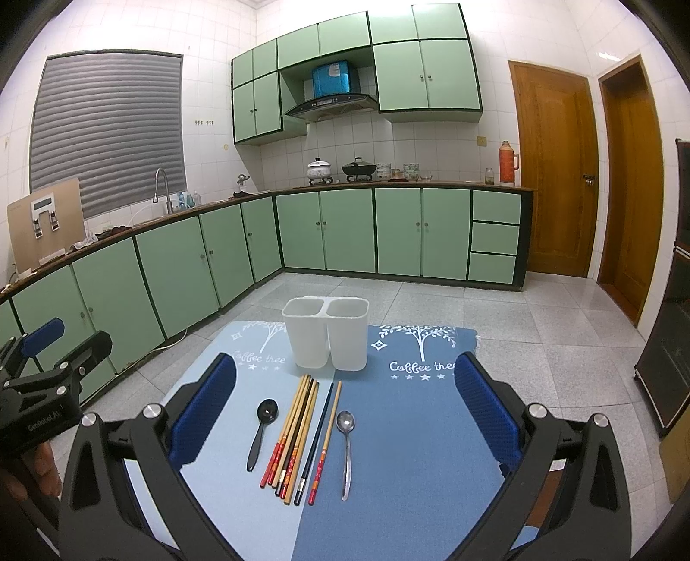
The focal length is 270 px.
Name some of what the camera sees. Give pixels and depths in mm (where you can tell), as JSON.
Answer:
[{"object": "blue mat", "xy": [410, 432], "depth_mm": 340}, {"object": "black spoon", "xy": [261, 432], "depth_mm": 346}, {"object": "dark cabinet", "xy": [673, 302]}, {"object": "white two-compartment utensil holder", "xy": [326, 333], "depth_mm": 465}, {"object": "metal spoon", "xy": [346, 449], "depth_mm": 319}]

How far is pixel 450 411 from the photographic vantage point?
365 millimetres

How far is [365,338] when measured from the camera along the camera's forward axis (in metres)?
0.46

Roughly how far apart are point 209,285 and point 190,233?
15.34 inches

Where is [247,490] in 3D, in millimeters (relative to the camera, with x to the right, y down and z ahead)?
(-132, 276, 252)

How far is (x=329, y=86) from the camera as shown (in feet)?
6.15

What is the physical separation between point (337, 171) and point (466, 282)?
1603 millimetres

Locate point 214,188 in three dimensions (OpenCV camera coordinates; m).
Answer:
(-1.263, -0.895, 2.192)

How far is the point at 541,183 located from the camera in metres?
1.75

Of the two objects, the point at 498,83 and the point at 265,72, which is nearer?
the point at 498,83

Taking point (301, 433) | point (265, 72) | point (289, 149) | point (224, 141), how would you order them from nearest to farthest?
1. point (301, 433)
2. point (265, 72)
3. point (224, 141)
4. point (289, 149)

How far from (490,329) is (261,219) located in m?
1.94

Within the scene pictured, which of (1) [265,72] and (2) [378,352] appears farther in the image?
(1) [265,72]

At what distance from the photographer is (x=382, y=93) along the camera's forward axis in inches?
64.22

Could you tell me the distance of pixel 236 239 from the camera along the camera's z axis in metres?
1.89

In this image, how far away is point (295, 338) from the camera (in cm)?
46.9

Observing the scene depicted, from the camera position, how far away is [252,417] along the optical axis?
379 millimetres

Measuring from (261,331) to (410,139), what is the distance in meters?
2.18
